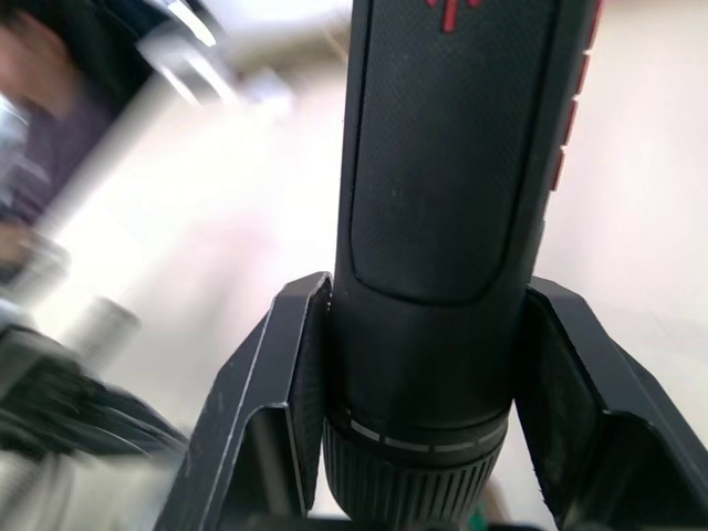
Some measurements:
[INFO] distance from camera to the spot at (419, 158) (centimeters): 6.1
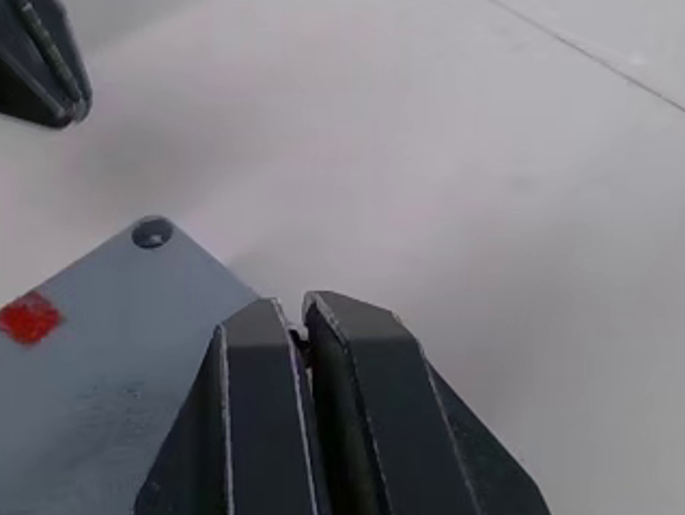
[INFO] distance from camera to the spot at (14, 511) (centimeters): 10.8
